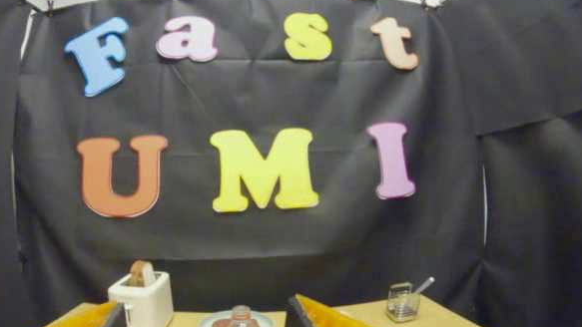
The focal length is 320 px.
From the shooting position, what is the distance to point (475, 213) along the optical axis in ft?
3.796

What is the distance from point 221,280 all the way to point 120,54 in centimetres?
102.6

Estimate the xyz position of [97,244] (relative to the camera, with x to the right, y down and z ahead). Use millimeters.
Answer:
(-644, 324, 916)

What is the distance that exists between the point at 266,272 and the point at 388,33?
1.181 metres

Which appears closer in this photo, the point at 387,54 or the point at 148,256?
the point at 148,256

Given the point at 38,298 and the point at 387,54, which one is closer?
the point at 38,298

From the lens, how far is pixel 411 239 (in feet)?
3.633

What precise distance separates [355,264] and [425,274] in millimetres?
319

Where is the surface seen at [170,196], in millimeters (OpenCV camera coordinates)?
(-391, 126, 994)

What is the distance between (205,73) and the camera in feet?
3.547

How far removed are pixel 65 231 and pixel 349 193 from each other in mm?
1000

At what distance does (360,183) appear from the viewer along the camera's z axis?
43.12 inches

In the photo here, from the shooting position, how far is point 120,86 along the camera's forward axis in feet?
3.368

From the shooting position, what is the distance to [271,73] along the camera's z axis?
1120mm

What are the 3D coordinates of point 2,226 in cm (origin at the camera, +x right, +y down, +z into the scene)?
(-97.8, 25.7, 75.7)

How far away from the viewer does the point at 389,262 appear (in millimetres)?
1083

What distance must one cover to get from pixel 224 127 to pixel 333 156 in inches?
15.43

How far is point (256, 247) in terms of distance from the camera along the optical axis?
101.4cm

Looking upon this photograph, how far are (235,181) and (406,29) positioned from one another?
1.064 m

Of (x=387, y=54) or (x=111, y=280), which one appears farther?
(x=387, y=54)

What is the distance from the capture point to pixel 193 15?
1.128 meters
